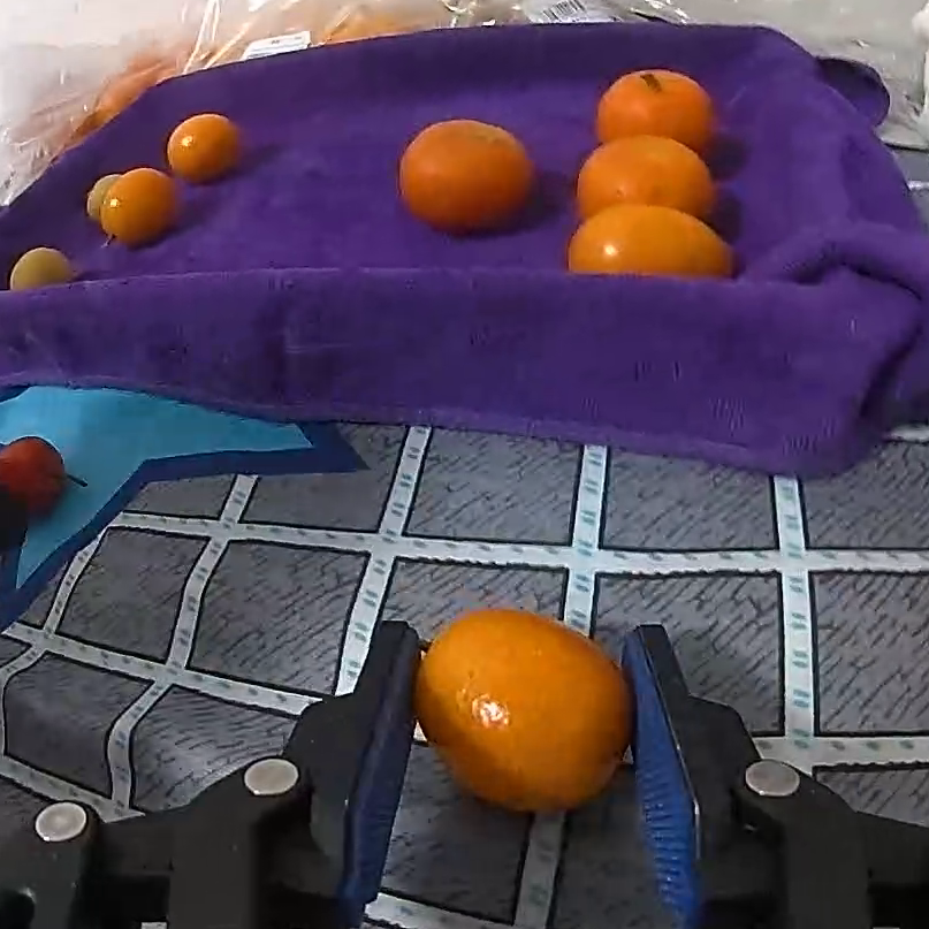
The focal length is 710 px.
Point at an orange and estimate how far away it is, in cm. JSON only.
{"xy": [522, 707], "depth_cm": 9.8}
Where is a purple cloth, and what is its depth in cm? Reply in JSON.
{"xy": [298, 296], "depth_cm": 16.0}
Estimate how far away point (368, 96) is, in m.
0.305
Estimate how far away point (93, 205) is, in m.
0.262
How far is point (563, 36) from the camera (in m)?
0.277
